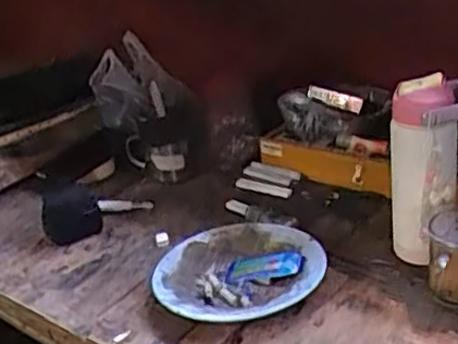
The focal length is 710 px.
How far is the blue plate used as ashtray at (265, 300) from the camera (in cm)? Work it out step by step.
Edge pixels: (152, 273), (326, 273)
Actual span ≈ 20.0 cm
Span in pixels = 326 − 152 = 174 px
Depth = focal length × actual span / span in pixels = 710 × 20.0 / 174 = 81.6 cm
